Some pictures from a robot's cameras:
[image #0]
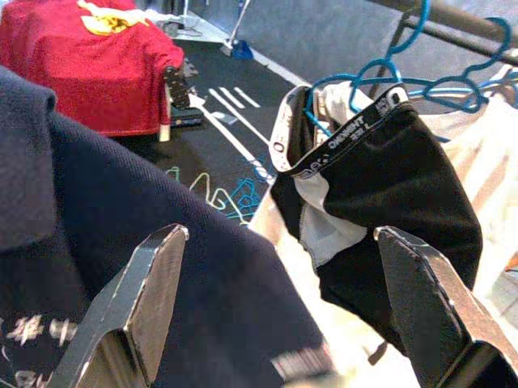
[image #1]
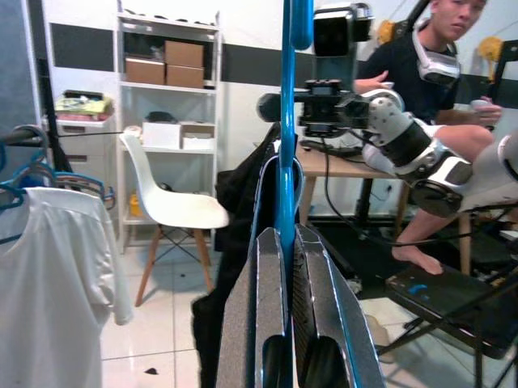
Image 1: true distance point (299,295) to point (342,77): 321 mm.
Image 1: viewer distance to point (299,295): 78 mm.
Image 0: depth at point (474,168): 445 mm.
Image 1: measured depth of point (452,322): 978 mm.
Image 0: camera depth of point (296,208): 452 mm.
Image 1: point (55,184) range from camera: 613 mm.
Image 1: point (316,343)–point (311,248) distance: 27 mm.
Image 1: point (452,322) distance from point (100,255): 976 mm.
